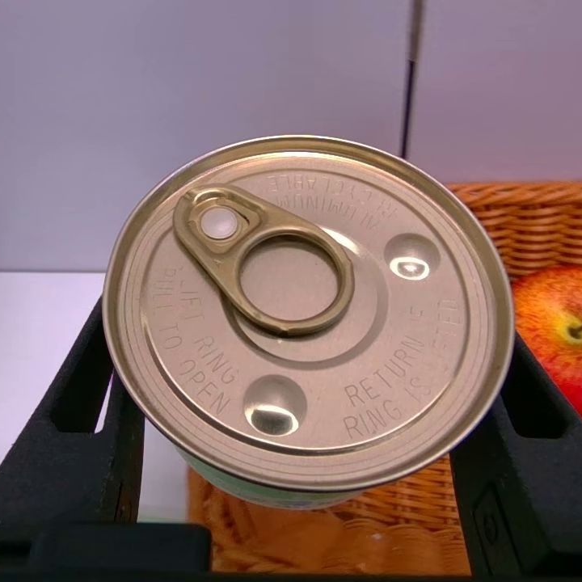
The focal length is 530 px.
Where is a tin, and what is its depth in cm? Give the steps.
Location: (310, 304)
Endpoints: (176, 170), (439, 457)
Size in pixels = √((439 - 176)² + (457 - 170)²) = 389 px
Real size ≈ 7.0 cm
Depth = focal length · real size / size in pixels = 530 · 7.0 / 389 = 9.5 cm
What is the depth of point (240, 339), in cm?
8.8
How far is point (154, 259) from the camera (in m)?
0.096
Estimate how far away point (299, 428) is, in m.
0.080
